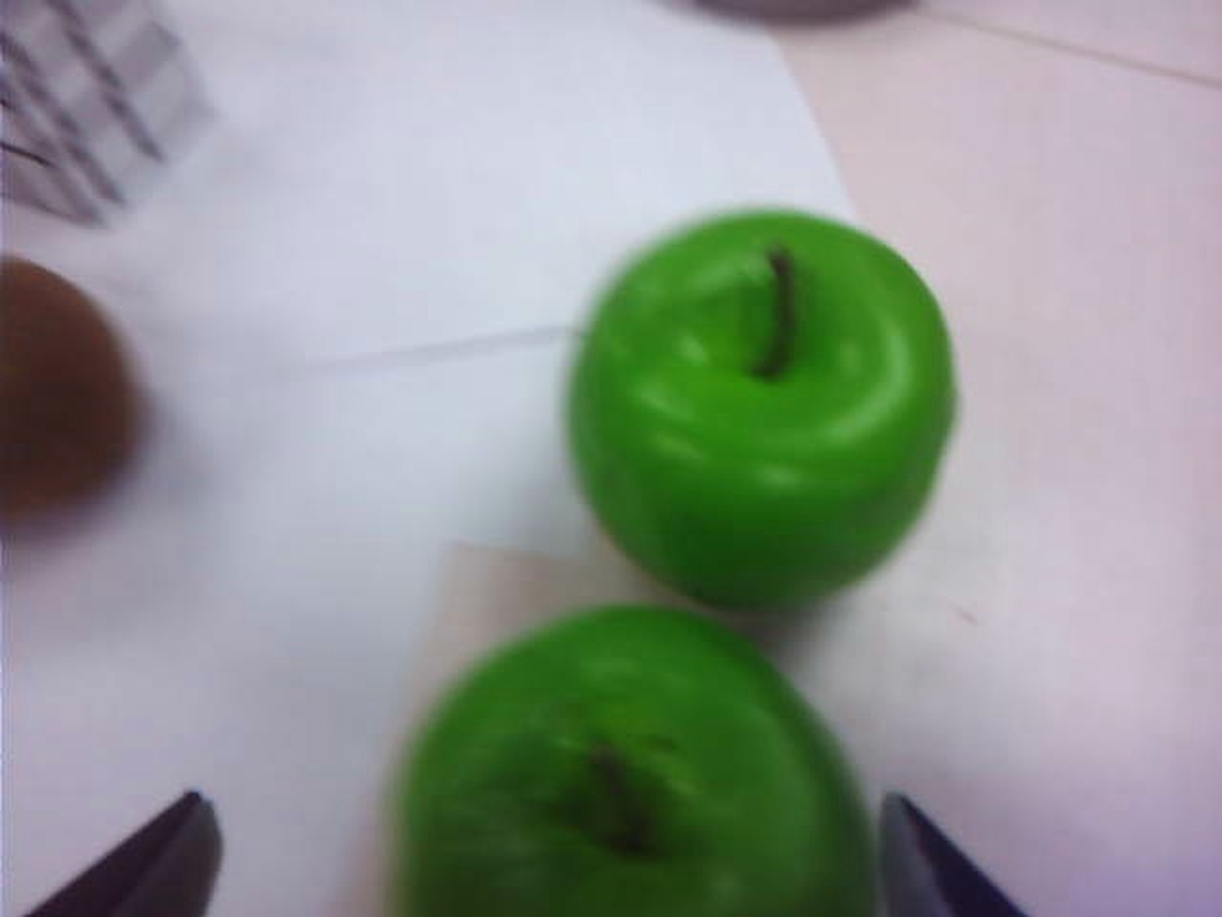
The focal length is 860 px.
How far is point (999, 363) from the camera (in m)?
0.24
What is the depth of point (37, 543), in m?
0.21
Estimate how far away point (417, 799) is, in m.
0.14
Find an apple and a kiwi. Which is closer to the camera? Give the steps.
Apple: pixel (760, 390), depth ≈ 15.6 cm
Kiwi: pixel (69, 411), depth ≈ 19.0 cm
Depths: 15.6 < 19.0
Closer: apple
